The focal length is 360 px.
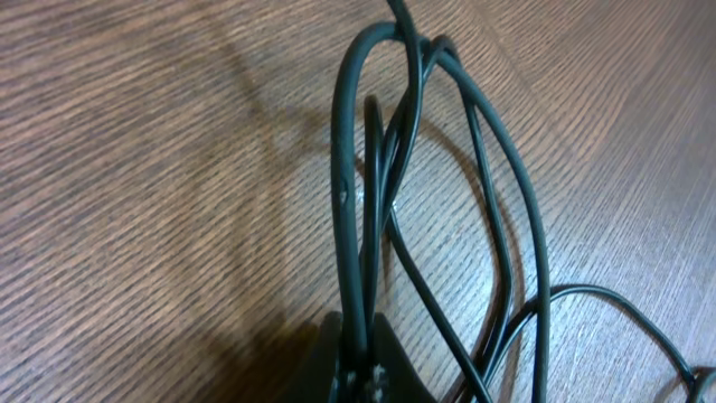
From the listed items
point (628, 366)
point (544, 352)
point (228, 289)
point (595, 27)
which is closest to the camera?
point (228, 289)

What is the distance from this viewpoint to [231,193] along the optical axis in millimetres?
98

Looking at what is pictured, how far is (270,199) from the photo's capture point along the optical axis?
102mm

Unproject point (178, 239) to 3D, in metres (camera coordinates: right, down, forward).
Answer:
(-0.045, 0.009, 0.090)

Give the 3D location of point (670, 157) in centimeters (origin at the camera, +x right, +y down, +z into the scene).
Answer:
(17.8, -2.6, 20.4)

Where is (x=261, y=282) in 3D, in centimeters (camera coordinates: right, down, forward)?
(-2.6, 2.1, 9.6)

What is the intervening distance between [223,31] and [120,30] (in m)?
0.026

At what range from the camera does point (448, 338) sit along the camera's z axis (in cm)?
11.2

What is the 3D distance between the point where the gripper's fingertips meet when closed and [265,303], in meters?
0.025

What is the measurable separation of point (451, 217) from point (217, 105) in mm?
84

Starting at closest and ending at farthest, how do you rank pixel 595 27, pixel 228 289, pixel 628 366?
pixel 228 289
pixel 628 366
pixel 595 27

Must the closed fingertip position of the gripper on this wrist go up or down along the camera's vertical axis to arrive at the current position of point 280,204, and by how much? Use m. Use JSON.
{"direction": "up", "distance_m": 0.033}

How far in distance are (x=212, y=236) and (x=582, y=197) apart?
15.5 centimetres

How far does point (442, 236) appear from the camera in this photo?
0.125 metres

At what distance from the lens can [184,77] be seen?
9.9cm

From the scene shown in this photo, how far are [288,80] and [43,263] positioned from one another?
0.255 feet

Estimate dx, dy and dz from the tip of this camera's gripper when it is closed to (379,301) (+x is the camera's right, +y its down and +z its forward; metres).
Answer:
(0.007, -0.004, 0.014)

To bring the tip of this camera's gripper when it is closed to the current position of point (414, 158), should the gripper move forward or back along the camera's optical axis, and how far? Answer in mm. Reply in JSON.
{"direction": "forward", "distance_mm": 32}

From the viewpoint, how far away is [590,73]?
18.7 cm

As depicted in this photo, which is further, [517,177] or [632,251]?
[632,251]

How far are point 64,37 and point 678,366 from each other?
0.261 meters

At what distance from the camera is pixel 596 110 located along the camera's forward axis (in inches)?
7.17

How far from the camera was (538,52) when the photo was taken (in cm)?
17.2

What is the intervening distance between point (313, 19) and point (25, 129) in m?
0.086

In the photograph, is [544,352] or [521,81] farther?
[521,81]

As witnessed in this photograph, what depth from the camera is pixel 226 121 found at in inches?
4.00

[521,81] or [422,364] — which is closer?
[422,364]
